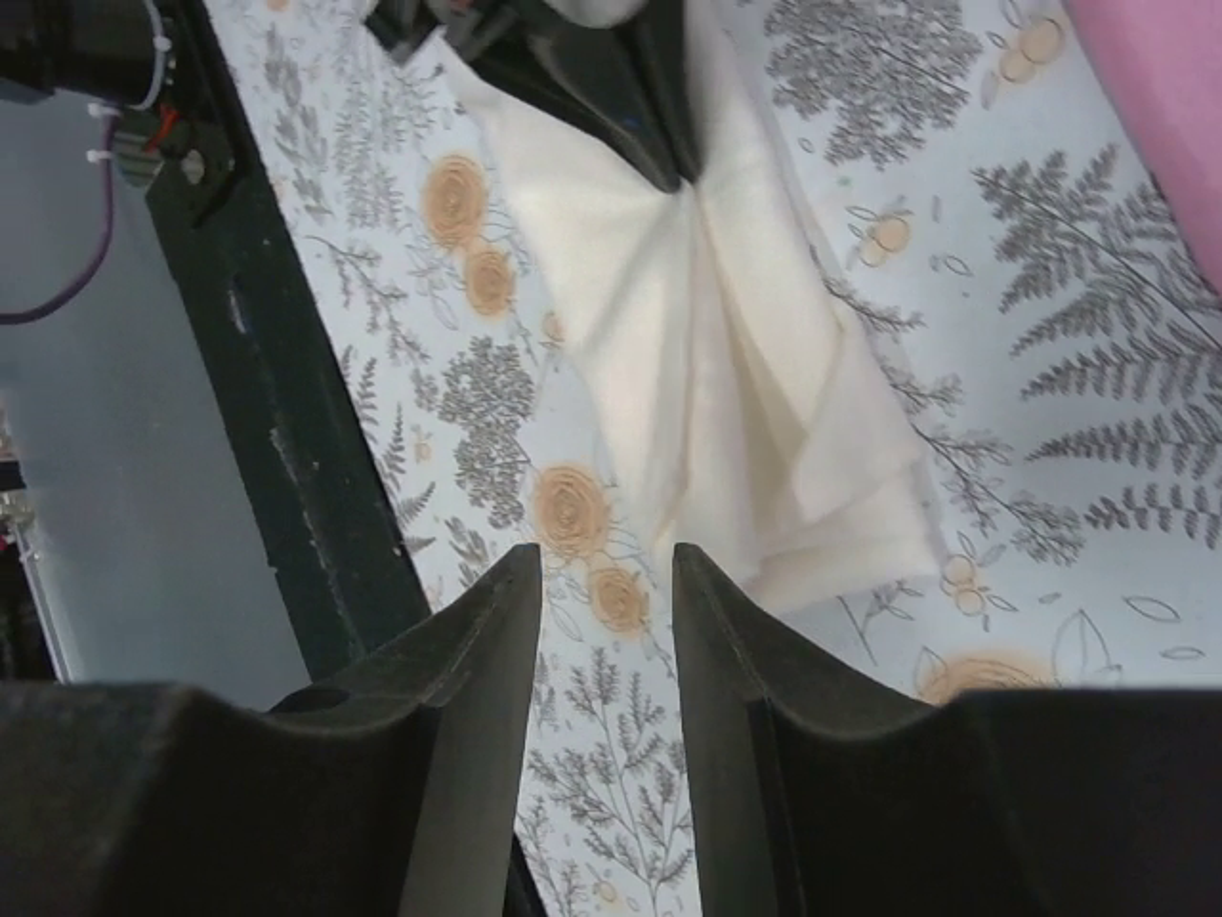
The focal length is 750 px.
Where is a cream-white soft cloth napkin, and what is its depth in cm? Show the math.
Position in the image: (757, 434)
Edge pixels: (571, 356), (811, 257)
Span in pixels = √((811 − 571)² + (356 − 257)²) = 260 px
Real span ≈ 9.1 cm
Depth = focal length × real span ÷ span in pixels = 750 × 9.1 ÷ 260 = 26.2 cm
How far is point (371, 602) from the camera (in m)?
0.410
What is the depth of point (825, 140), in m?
0.235
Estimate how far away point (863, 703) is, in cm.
7.2
